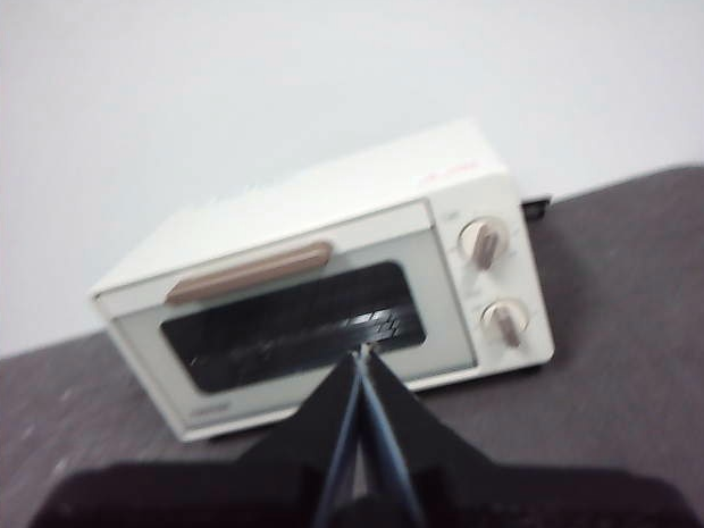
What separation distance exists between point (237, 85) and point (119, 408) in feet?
1.52

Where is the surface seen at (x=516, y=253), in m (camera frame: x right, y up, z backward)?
(0.126, 0.008, -0.389)

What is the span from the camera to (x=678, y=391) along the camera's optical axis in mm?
394

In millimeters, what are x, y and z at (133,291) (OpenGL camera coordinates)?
(-181, -23, -432)

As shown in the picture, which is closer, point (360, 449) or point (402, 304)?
point (360, 449)

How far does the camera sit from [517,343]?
41.7cm

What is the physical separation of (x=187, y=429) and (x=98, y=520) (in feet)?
1.59

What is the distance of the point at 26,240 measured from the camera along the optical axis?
0.86 meters

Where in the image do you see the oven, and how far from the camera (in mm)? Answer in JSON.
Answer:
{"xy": [333, 302], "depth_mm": 429}

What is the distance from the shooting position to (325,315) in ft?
1.43

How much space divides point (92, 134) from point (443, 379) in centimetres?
64.6

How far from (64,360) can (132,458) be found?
378 millimetres

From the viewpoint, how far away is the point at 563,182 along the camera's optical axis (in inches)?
30.90

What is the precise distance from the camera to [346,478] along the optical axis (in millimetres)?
103

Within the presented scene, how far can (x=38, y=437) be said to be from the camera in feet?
2.14

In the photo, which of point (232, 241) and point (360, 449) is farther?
point (232, 241)

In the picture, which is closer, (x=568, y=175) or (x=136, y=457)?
(x=136, y=457)

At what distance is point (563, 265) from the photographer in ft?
2.01
